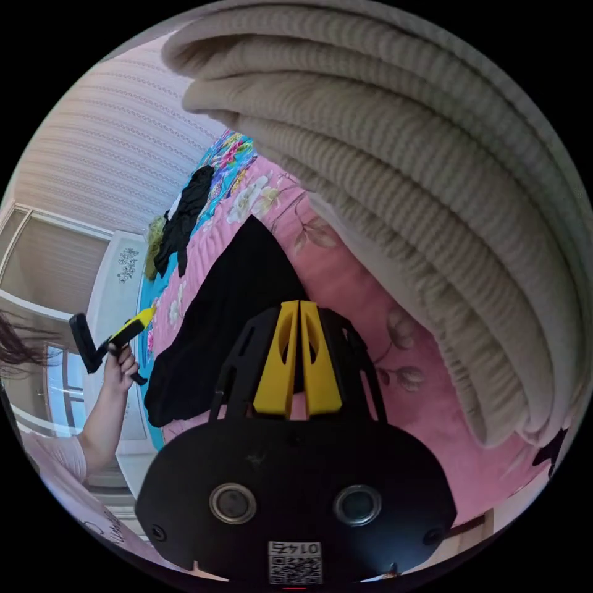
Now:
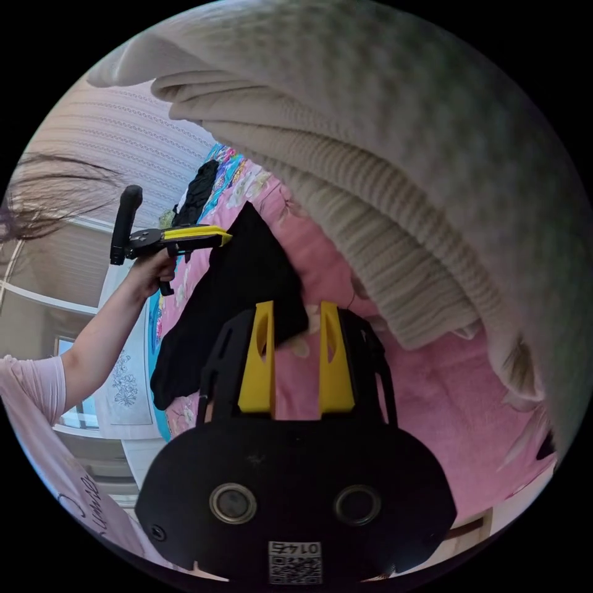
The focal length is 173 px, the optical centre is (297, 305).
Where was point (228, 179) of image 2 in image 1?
[226, 188]
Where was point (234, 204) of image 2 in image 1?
[236, 218]
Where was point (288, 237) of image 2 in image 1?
[307, 268]
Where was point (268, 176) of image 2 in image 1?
[278, 192]
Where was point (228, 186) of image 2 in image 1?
[226, 195]
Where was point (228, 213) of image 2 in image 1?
[230, 229]
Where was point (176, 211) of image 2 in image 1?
[167, 218]
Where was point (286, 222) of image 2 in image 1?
[304, 250]
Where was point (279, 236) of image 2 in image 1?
[296, 265]
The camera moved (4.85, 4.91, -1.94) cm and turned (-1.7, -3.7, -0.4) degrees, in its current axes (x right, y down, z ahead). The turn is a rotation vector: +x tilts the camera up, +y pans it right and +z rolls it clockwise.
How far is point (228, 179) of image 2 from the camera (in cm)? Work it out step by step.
Same point in image 1: (226, 188)
Lens distortion: too large to triangulate
Estimated depth ≈ 57.8 cm
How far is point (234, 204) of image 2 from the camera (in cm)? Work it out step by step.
Same point in image 1: (236, 218)
Lens distortion: too large to triangulate
Estimated depth ≈ 41.9 cm
